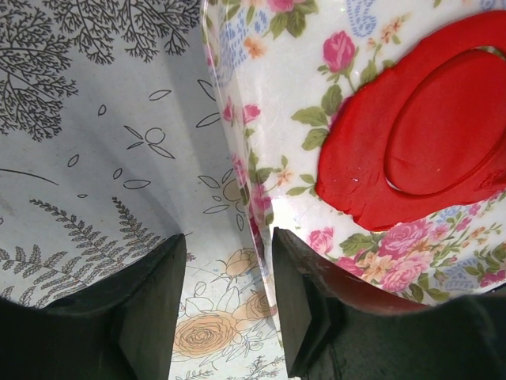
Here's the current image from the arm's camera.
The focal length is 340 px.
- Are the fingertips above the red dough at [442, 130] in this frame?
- No
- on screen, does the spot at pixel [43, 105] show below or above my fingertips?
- Above
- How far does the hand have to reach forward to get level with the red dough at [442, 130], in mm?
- Roughly 34 millimetres
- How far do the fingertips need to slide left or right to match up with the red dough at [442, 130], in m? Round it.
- 0.09 metres right
